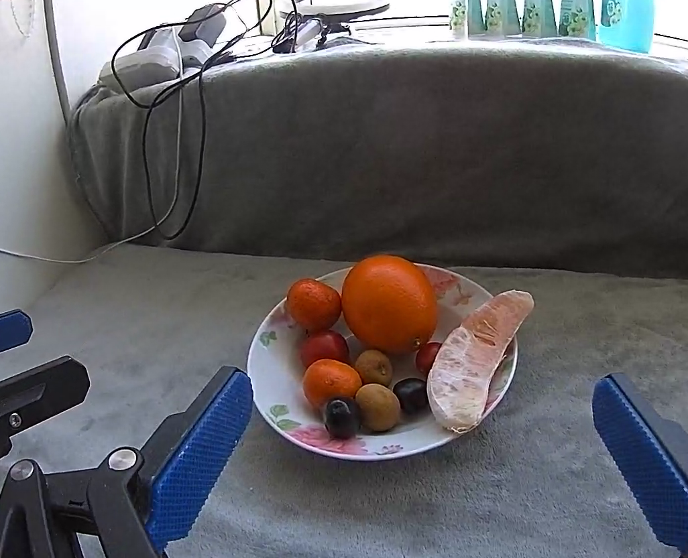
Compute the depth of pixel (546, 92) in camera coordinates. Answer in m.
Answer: 0.275 metres
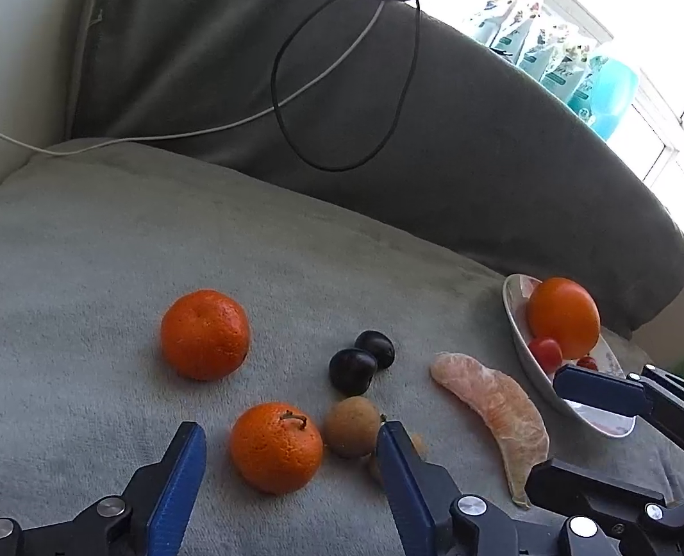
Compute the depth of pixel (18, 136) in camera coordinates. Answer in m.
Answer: 0.204 metres
